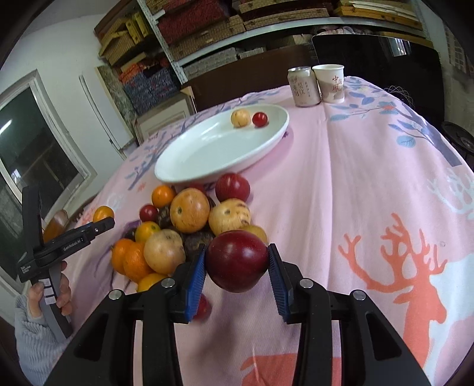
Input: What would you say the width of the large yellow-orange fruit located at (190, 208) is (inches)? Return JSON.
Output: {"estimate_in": 1.7}
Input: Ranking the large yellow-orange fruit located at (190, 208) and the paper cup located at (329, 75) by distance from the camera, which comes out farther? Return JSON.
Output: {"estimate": "paper cup"}
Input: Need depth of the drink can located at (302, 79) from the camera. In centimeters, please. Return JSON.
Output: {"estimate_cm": 30.5}
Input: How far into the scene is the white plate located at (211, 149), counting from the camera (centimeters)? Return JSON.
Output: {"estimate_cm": 33.6}
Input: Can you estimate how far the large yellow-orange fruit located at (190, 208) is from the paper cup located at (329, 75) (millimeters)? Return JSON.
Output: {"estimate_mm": 366}
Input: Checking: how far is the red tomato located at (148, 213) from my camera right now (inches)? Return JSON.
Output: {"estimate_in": 9.2}
